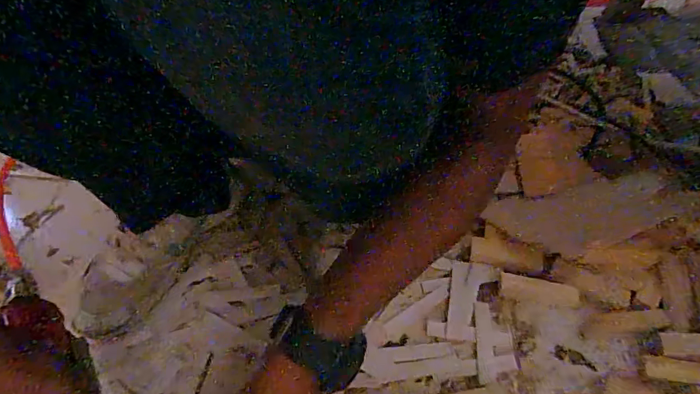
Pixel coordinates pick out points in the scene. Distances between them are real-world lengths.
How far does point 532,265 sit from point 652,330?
118mm

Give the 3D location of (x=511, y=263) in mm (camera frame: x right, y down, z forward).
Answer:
(164, 68, 428)

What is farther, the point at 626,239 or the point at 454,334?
the point at 454,334

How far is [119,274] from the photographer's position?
43.7 centimetres

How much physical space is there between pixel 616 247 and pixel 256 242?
32.8 centimetres

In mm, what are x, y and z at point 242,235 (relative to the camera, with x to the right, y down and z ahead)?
(-115, 41, 443)

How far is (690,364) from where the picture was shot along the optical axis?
11.05 inches

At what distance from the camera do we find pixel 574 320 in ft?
1.236

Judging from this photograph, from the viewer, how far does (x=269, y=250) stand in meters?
0.437

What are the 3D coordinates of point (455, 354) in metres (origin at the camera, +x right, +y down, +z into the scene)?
(0.102, 0.152, 0.409)

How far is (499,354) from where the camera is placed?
402mm

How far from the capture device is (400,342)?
16.69 inches

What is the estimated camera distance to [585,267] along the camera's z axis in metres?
0.368

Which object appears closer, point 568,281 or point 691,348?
point 691,348

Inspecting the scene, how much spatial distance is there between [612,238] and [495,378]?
166mm

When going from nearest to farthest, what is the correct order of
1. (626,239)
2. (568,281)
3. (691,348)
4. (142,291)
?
1. (691,348)
2. (626,239)
3. (568,281)
4. (142,291)

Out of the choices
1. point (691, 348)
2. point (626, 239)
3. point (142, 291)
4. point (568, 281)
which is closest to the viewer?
point (691, 348)

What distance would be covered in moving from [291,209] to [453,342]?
8.22 inches

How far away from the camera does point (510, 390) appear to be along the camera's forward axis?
1.254ft

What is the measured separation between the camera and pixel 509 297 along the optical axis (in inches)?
16.84

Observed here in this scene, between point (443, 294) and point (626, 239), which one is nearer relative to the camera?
point (626, 239)

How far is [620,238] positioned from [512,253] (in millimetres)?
114

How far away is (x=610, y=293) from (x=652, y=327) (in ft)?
0.138
